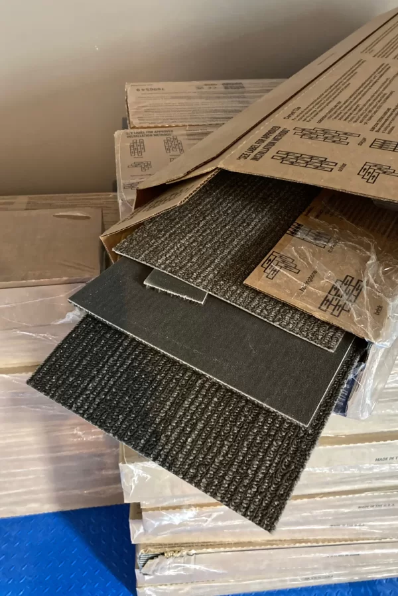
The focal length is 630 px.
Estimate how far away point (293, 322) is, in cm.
96.6
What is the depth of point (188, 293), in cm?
99.3
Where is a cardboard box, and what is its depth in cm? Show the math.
Position in the image: (192, 101)
Edges: (127, 109), (282, 80)
Span in the image = sqrt((282 - 127)^2 + (109 - 80)^2) = 158 px
Real span ≈ 40.0 cm
Depth = focal length * real span / span in the image = 630 * 40.0 / 158 = 159.5 cm
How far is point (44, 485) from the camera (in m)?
1.691
